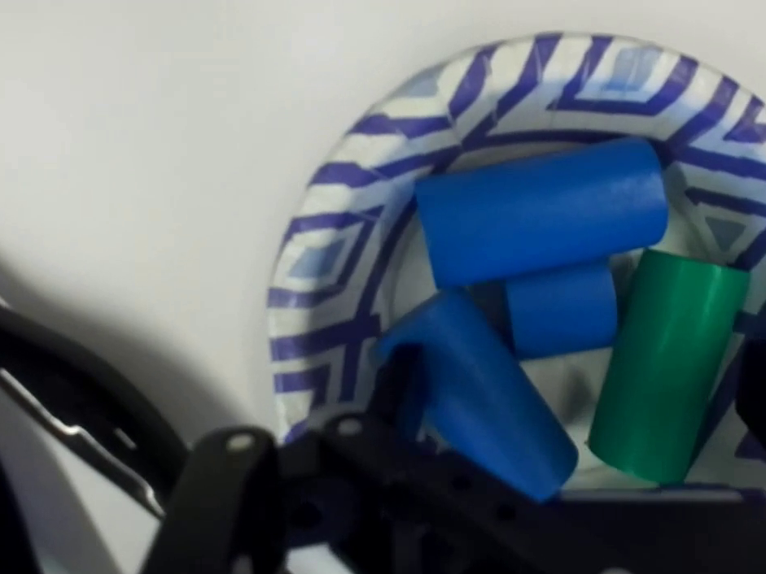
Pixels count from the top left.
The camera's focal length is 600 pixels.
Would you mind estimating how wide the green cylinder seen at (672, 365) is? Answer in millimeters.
Something like 29 millimeters.
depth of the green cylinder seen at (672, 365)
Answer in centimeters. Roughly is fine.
It's roughly 16 centimeters from the lens.
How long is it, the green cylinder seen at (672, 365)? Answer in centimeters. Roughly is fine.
About 6 centimeters.
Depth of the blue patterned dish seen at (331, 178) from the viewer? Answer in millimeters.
Roughly 142 millimeters from the viewpoint.
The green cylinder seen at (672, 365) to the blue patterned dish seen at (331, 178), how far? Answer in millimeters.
100 millimeters
